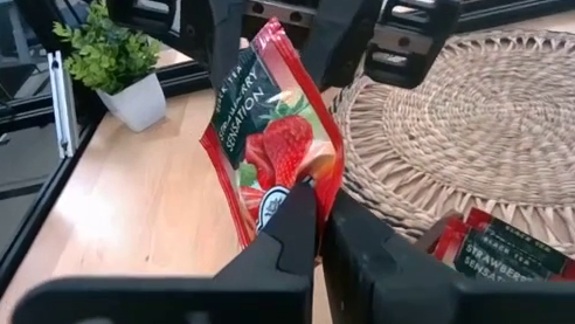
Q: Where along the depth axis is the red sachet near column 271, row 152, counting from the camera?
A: 116 mm
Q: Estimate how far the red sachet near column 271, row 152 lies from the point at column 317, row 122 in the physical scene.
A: 19 mm
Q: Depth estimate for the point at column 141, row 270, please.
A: 337 mm
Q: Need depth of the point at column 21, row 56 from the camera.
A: 2188 mm
